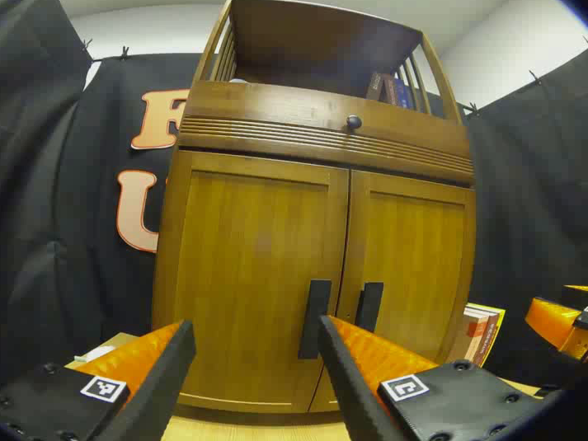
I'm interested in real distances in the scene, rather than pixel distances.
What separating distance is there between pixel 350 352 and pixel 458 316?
1.522ft

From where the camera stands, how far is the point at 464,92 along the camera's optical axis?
1441 mm

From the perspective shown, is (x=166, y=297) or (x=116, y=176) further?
(x=116, y=176)

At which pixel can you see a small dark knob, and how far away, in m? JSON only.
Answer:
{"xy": [354, 122], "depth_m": 0.394}

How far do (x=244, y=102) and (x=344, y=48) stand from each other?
52.6 centimetres

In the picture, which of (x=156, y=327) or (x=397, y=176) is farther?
(x=397, y=176)

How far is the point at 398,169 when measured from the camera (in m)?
0.42

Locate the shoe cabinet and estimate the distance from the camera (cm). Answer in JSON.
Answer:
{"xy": [308, 232], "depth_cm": 39.6}

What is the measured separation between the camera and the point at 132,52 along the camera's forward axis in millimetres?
844

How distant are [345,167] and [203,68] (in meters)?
0.35

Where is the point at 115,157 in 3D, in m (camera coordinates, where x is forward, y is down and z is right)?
(0.786, -0.258, -0.658)

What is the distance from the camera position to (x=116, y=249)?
31.15 inches

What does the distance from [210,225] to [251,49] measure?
71.8cm

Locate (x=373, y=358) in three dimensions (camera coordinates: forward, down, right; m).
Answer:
(0.095, 0.067, 0.036)

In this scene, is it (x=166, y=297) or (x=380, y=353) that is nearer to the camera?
(x=380, y=353)

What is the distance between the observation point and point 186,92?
0.83m

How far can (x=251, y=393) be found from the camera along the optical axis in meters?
0.37

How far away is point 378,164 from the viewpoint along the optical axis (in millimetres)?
419

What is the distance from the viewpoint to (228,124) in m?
0.39
